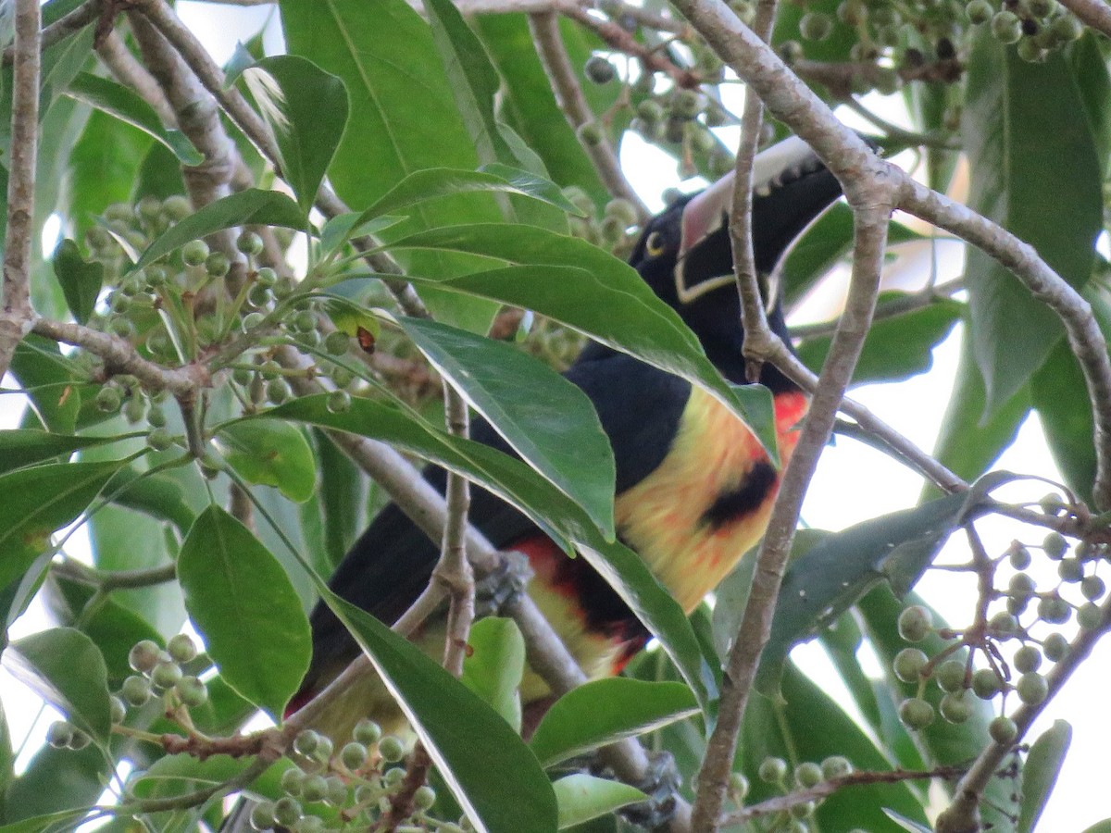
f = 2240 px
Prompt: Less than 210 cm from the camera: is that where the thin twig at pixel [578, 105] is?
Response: Yes.

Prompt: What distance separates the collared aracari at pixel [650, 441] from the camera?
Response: 89.7 cm.

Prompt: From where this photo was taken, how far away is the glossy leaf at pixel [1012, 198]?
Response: 77.8 cm.

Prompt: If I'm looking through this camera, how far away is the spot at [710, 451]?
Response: 89.7 cm.

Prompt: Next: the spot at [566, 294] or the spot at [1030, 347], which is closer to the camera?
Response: The spot at [566, 294].

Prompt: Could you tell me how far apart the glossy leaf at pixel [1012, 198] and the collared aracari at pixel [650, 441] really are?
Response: 19.0 cm.

